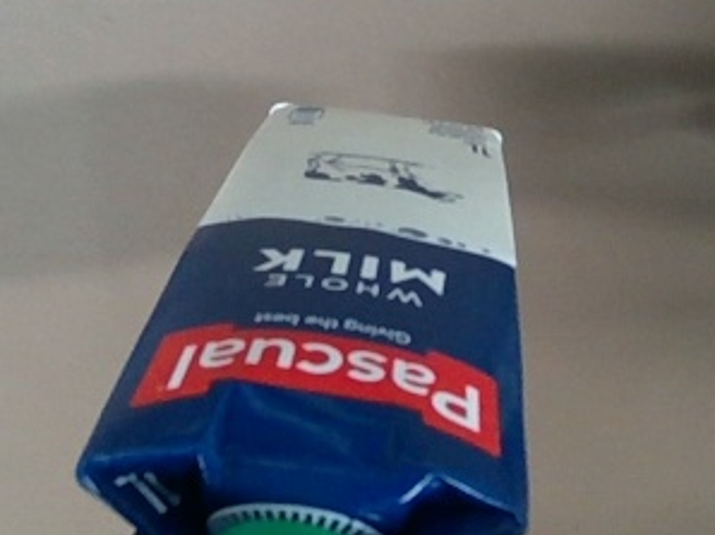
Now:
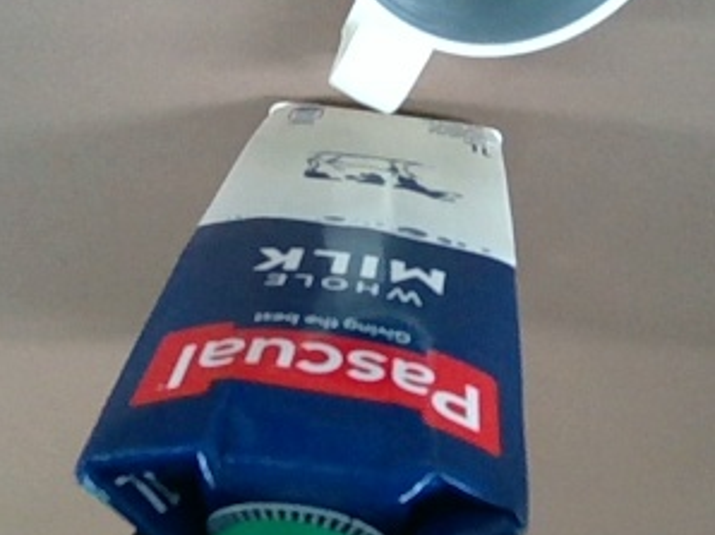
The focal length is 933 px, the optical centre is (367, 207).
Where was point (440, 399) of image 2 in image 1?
moved
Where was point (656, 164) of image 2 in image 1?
out of view
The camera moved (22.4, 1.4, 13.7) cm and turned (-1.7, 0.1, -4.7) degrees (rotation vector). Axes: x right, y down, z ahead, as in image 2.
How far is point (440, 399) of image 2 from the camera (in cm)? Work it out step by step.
Same point in image 1: it moved, so can't triangulate
Depth: about 13.5 cm
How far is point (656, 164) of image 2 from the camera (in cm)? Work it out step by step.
Same point in image 1: out of view, so can't triangulate
Depth: about 31.6 cm
